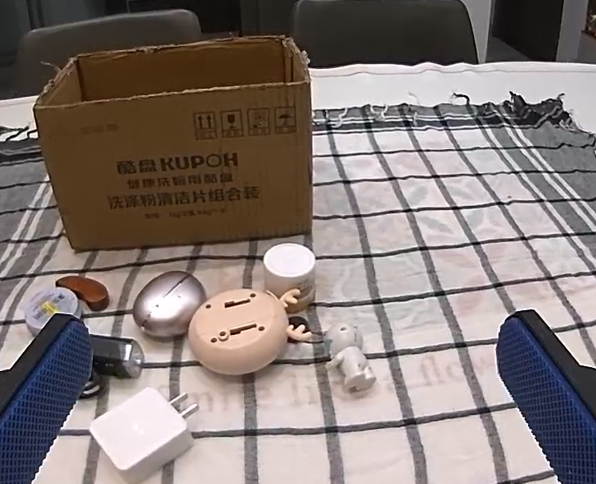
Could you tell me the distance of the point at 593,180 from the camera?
0.521 meters

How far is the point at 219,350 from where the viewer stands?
0.322m

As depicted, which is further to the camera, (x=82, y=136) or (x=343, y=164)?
(x=343, y=164)

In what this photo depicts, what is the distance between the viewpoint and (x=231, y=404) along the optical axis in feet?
1.062

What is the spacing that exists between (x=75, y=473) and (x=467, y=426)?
0.840 ft

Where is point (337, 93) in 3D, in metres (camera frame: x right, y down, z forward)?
(0.061, -0.226, 0.730)

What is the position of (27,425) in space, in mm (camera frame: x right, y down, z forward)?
(-51, 37, 80)

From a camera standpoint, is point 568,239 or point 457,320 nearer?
point 457,320

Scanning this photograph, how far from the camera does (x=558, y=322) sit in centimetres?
36.2

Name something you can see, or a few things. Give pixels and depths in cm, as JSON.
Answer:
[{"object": "checked cloth", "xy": [365, 465], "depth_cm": 28.6}, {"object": "open cardboard box", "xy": [181, 152], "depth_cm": 38.8}, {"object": "silver egg-shaped case", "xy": [169, 302], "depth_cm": 36.0}, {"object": "white cylindrical jar", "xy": [289, 270], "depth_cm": 36.9}, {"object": "beige round toy", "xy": [233, 332], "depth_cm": 33.1}, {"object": "small white figurine", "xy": [351, 356], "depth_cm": 32.8}]

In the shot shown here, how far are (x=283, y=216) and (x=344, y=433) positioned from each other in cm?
20.8

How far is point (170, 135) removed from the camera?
37.7 centimetres

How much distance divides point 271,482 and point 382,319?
158 mm

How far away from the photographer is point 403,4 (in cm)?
85.5

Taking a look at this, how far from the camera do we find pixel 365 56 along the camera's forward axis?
867mm

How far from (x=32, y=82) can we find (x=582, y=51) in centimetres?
288.9

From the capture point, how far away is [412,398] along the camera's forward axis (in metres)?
0.322

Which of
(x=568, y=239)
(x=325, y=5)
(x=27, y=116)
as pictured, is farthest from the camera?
(x=325, y=5)
